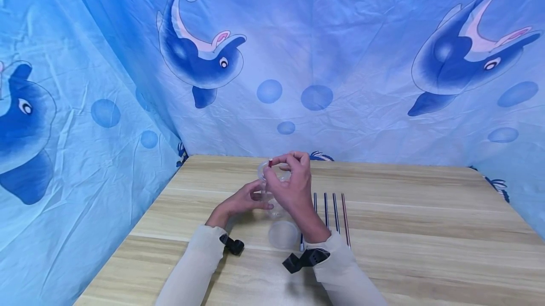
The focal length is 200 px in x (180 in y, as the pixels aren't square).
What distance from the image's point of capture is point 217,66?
0.521 m

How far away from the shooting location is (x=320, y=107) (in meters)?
0.576

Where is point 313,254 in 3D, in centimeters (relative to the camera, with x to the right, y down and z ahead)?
(5.8, 18.4, 32.0)

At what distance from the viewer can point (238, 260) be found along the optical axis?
0.453m

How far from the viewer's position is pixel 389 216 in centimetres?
52.2

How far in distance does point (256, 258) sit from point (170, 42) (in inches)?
24.39

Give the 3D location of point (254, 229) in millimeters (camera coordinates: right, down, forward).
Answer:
(-58, 221, 510)

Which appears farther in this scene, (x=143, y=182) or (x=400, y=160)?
(x=400, y=160)

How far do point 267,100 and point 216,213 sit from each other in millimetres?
361

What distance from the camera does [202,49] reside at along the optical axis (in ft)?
1.622

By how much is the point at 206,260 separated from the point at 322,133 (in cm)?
48.5

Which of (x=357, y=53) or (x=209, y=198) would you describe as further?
(x=209, y=198)

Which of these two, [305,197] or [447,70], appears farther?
[447,70]

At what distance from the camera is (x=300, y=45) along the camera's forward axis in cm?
45.4

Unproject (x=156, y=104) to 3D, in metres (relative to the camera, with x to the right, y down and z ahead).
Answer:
(-0.407, -0.180, 0.665)

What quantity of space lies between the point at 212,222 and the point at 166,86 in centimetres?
45.8

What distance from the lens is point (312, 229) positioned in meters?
0.319

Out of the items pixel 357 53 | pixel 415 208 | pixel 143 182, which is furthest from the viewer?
pixel 143 182

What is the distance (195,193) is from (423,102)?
714 millimetres

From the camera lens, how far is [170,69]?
54.7 centimetres

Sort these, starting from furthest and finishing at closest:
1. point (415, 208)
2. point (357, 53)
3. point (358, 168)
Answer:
point (358, 168) > point (415, 208) > point (357, 53)

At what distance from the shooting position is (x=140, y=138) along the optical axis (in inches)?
22.61

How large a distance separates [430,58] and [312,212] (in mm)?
469
